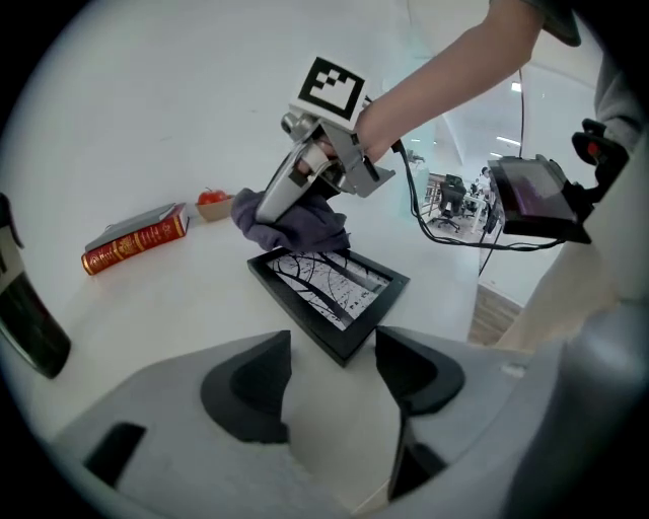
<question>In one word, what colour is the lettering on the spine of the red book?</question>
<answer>Gold</answer>
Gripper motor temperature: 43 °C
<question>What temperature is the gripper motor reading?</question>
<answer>The gripper motor is reading 43 °C.</answer>
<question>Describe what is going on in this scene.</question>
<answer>A person's arm reaches over a white table, using a hand-held device with a black and white marker on it to hold a dark purple-grey cloth at a framed picture. A red book and a small container with something red in it are also on the table. An office area with a chair is visible in the background.</answer>
<question>depth from camera for the spot at pixel x=335, y=225</question>
<answer>19.3 centimetres</answer>
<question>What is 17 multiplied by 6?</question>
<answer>It is 102</answer>
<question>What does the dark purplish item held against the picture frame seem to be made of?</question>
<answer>Soft fabric</answer>
